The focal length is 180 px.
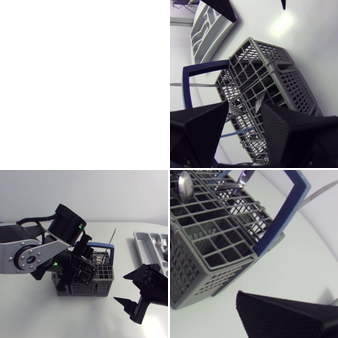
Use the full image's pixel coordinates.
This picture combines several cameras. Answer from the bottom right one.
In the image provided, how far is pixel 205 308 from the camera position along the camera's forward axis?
0.245 m

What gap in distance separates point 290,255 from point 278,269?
0.272 ft

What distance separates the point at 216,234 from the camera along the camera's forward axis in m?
0.166

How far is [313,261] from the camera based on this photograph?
538mm

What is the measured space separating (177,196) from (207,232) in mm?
53

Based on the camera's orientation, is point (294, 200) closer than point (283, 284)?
Yes

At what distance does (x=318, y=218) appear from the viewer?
0.699 metres

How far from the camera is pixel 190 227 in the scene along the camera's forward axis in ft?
0.509

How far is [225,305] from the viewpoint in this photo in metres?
0.269

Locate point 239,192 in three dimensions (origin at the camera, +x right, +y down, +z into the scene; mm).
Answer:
(-17, -87, 243)

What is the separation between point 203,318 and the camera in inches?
9.25

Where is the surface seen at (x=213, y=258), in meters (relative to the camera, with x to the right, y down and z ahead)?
(-0.035, 0.004, 0.154)

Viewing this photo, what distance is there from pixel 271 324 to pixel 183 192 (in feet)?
0.490

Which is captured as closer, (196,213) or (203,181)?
(196,213)

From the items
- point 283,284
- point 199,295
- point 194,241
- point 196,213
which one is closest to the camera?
point 194,241

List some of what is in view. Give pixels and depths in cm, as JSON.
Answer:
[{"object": "basket", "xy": [199, 236], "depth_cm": 15.4}]

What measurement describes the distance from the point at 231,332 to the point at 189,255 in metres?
0.157

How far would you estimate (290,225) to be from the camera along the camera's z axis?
1.895 feet
